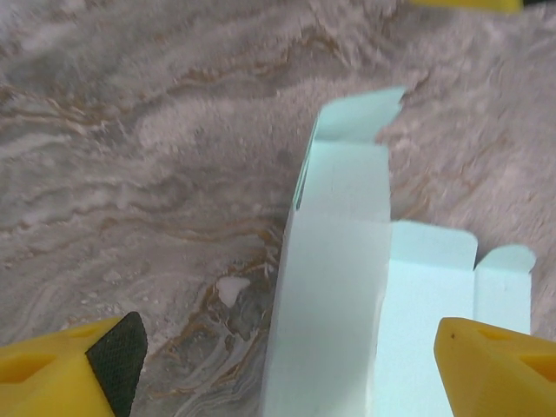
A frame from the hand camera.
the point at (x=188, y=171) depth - 9.2 inches
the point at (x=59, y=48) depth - 9.4 inches
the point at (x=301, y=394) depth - 4.7 inches
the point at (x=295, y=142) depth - 9.8 inches
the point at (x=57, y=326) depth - 8.1 inches
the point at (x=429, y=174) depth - 10.1 inches
